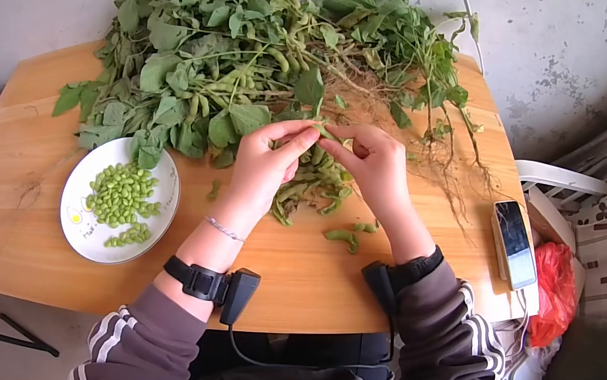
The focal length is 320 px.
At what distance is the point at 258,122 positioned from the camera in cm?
46.5

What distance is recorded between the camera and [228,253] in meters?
0.360

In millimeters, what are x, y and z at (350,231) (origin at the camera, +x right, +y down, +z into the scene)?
(68, 57, 447)

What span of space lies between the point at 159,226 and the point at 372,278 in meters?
0.297

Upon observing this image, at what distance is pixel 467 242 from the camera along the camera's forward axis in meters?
0.464

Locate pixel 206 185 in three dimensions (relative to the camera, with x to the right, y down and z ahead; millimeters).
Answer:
(-143, -7, 460)

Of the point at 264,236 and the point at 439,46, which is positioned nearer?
the point at 264,236

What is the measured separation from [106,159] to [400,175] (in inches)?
17.10

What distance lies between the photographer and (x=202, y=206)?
1.455 feet

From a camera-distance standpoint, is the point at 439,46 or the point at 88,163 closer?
the point at 88,163

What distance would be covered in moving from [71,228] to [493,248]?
67.5 centimetres

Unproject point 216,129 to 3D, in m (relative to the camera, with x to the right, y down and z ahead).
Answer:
(-0.129, -0.093, 0.463)

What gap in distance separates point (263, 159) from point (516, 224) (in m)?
0.437

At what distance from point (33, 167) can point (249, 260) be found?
44.5 centimetres

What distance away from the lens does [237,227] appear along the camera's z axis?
359 mm

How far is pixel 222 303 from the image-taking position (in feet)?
1.163

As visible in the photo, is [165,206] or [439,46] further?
[439,46]

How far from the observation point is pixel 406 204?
36.9cm

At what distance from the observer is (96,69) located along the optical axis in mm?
541

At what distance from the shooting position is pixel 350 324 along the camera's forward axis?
0.407 meters

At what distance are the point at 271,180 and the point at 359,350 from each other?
36.8cm
